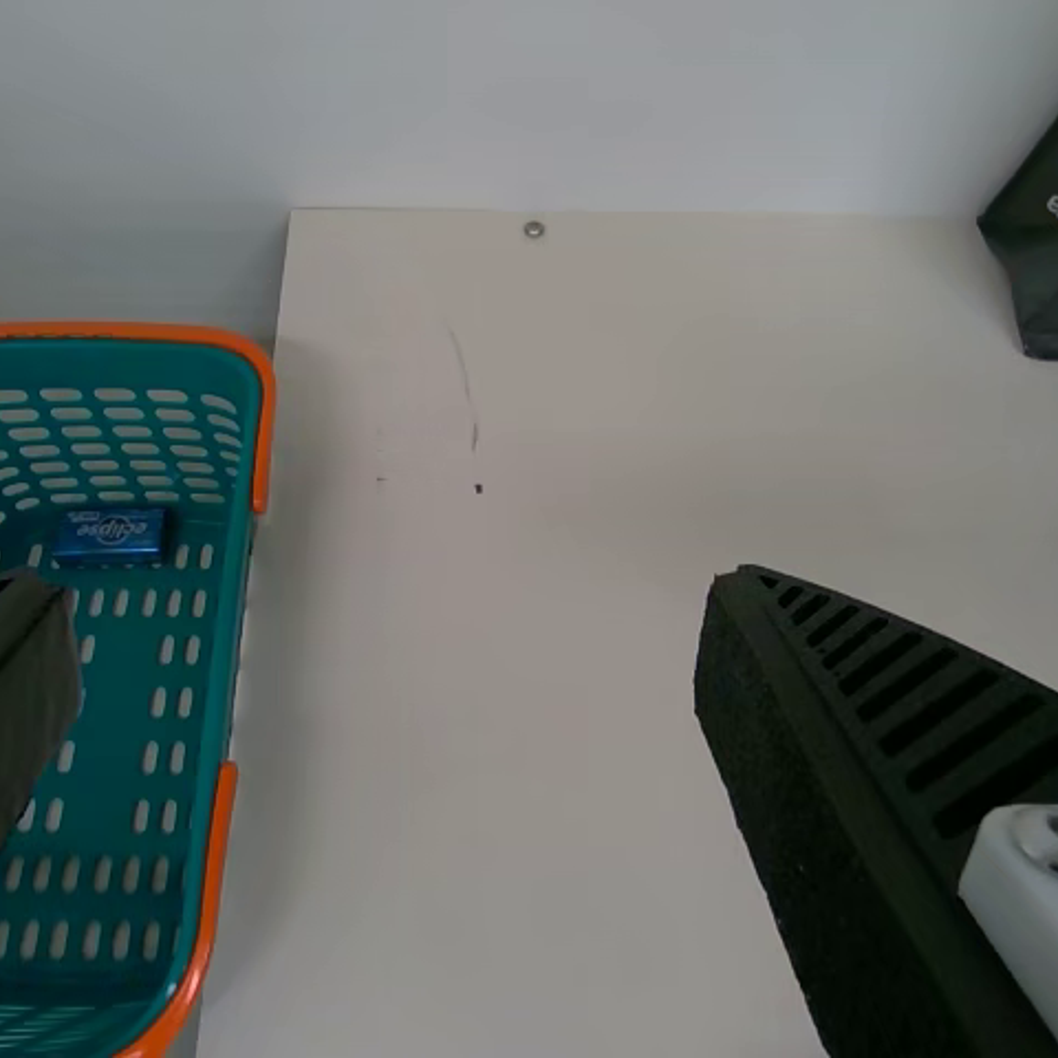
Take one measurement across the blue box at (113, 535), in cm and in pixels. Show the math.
Actual size ≈ 7.8 cm
Edge pixels: (58, 535), (164, 535)
Apparent size = 164 - 58 = 106 px
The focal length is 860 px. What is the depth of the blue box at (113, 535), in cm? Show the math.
Distance = focal length * actual size / apparent size = 860 * 7.8 / 106 = 63.3 cm
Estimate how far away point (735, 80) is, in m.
0.524
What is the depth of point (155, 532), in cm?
62.8
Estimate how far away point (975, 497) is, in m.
0.509
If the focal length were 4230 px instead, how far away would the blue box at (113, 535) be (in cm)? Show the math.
Distance = focal length * actual size / apparent size = 4230 * 7.8 / 106 = 311.3 cm
